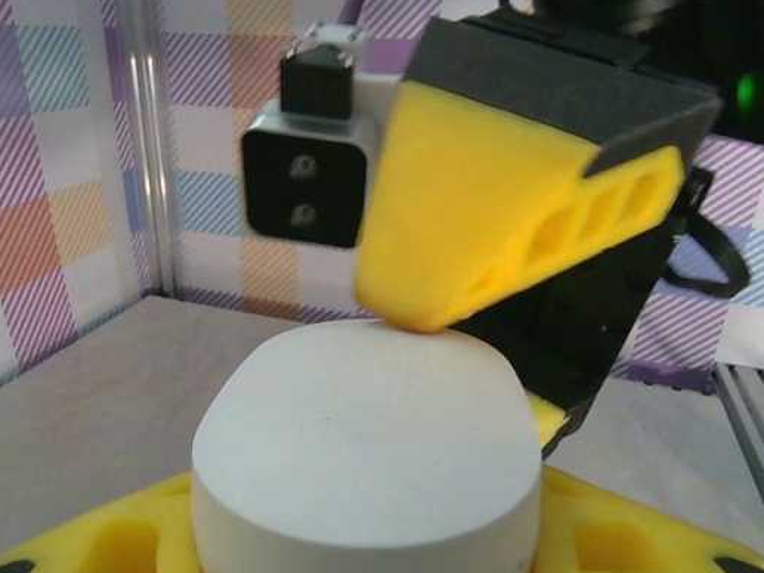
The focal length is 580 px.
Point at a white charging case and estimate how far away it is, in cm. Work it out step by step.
Pixel: (368, 455)
Opposite edges: (194, 476), (540, 476)
Size in pixels = 540 − 194 = 346 px
True size ≈ 3.5 cm
Depth = focal length × true size ÷ size in pixels = 580 × 3.5 ÷ 346 = 5.9 cm
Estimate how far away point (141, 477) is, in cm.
47.6
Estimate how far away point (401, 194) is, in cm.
9.0
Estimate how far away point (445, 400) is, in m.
0.069
